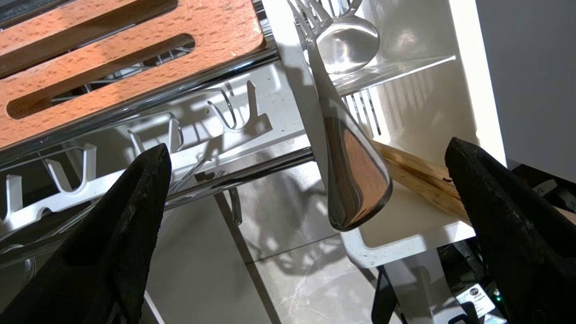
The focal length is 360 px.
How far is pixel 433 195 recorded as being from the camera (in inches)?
6.76

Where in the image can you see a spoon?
(347, 45)

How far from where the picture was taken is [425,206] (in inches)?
6.68

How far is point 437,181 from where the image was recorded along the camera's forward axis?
0.175 m

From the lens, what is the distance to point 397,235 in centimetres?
15.6

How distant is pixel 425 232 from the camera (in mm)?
150

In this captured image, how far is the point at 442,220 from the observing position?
0.152 metres

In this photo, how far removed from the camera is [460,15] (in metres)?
0.135

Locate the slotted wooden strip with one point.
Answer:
(98, 42)
